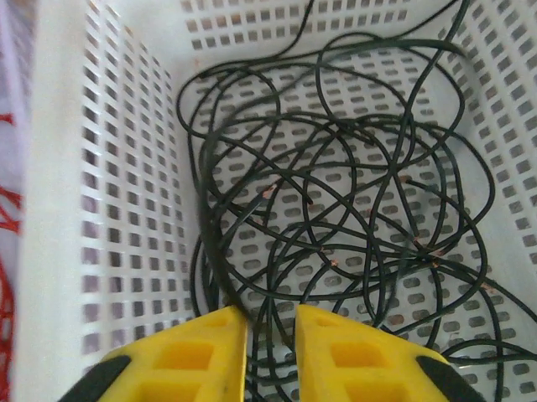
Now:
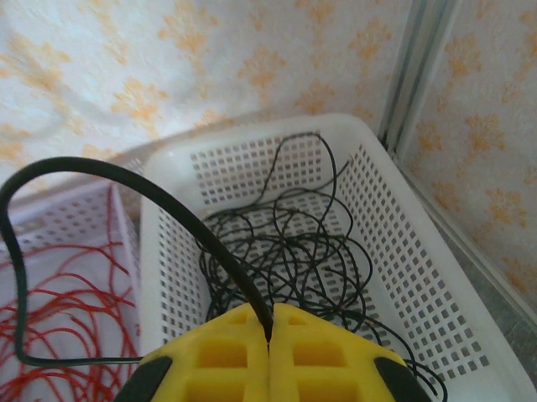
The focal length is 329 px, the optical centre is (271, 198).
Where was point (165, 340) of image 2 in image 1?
[92, 338]
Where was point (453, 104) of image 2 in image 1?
out of view
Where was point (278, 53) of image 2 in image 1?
out of view
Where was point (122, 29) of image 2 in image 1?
out of view
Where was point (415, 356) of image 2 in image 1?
out of view
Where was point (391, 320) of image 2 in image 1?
[516, 279]
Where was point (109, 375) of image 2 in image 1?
hidden
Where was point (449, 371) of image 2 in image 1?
out of view
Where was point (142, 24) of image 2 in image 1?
out of view
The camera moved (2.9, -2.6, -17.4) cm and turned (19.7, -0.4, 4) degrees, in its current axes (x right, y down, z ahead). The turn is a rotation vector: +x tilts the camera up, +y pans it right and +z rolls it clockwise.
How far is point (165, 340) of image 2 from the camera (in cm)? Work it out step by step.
In image 1: (92, 338)
Lens distortion: small
Corrected for the turn = (92, 338) rotated by (-19.7, 0.4, -4) degrees = (66, 518)
Shift in y = 518 - 340 = 178 px
Pixels from centre = 518 - 198 = 320 px
Depth = (focal length × move down - pixels from centre × move ahead) / shift = (329 × (-2.6) - 320 × (-17.4)) / 178 = (-855.4 - (-5568)) / 178 = 4712.6 / 178 = 26.5 cm
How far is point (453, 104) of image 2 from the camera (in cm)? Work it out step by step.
In image 1: out of view, so can't triangulate
Depth by eye ≈ 41.7 cm
